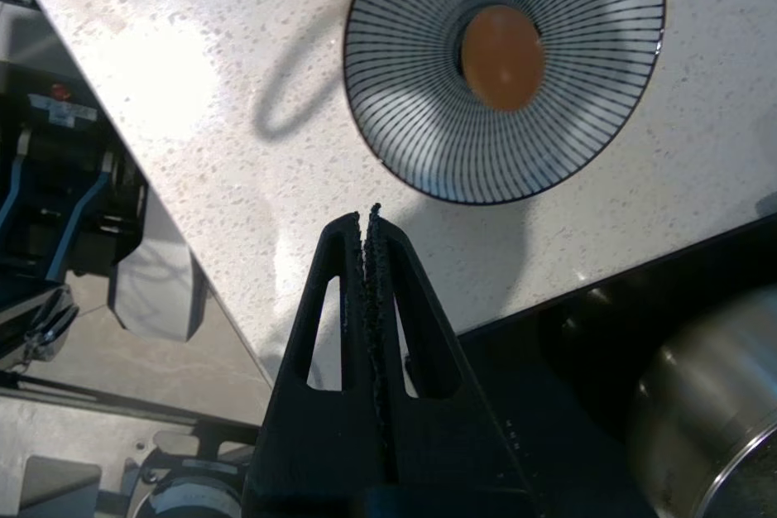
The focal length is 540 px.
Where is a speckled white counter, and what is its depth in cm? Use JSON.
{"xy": [208, 102], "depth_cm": 33.9}
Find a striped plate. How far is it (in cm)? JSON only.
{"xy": [433, 126], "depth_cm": 33.6}
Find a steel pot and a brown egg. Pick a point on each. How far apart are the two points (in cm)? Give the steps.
Steel pot: at (738, 424), depth ≈ 33.5 cm
Brown egg: at (502, 57), depth ≈ 29.6 cm
Difference across the image ≈ 27.1 cm
Depth difference = 33.5 - 29.6 = 3.9 cm
Total distance = √(difference across the image² + depth difference²) = √(27.1² + 3.9²) = 27.4 cm
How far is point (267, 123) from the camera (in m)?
0.35
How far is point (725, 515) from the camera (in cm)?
34.9
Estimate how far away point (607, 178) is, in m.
0.38
